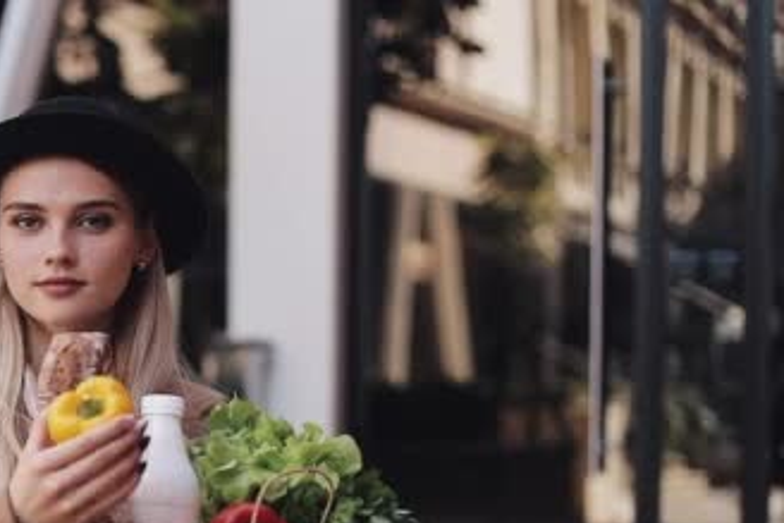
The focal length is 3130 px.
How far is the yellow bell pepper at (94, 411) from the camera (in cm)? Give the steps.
Edges: (44, 426), (129, 390)
True size ≈ 8.8 cm
Size in the image = sqrt((129 - 44)^2 + (426 - 390)^2) = 92 px
Distance from the camera = focal length * true size / size in the image = 3130 * 8.8 / 92 = 299.4 cm
